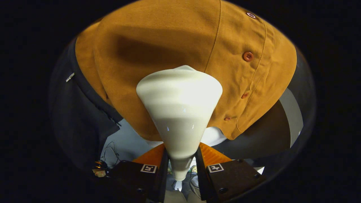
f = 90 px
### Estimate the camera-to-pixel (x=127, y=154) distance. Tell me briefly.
Depth: 56.0 cm.

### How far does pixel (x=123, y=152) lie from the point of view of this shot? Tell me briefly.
It's about 55.8 cm away.

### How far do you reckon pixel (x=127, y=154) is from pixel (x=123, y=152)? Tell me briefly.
Straight line: 3.8 cm.

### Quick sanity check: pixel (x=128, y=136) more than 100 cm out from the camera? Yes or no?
No.

